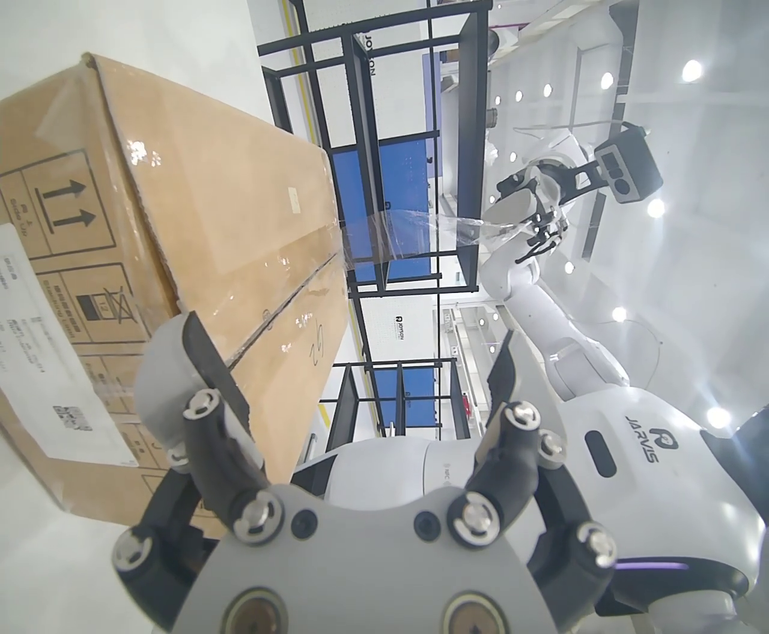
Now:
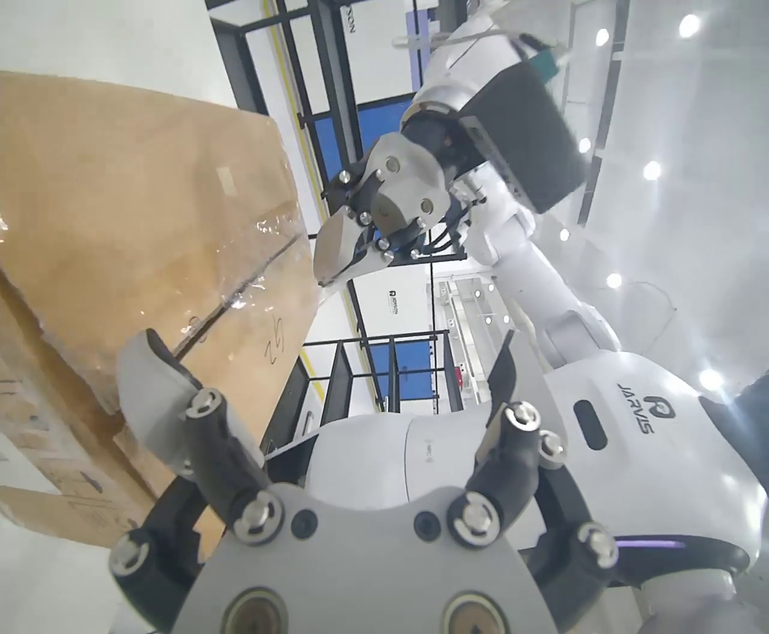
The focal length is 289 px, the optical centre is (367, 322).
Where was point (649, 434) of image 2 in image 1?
[654, 463]
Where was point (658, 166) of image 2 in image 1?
[662, 204]
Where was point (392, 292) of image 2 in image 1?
[398, 317]
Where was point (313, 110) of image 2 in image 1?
[333, 144]
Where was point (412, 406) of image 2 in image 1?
[416, 433]
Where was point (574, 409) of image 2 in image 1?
[585, 438]
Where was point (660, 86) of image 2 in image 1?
[663, 128]
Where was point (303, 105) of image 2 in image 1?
[322, 140]
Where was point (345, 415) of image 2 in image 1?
[350, 439]
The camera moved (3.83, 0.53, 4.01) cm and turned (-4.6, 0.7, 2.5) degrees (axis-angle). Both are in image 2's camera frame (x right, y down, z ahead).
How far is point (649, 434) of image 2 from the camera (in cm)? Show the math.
Match in image 1: (654, 463)
Lens distortion: too large to triangulate
Estimated depth ≈ 30.4 cm
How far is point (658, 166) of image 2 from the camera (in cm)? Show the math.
Match in image 1: (662, 204)
Lens distortion: too large to triangulate
Estimated depth ≈ 337.4 cm
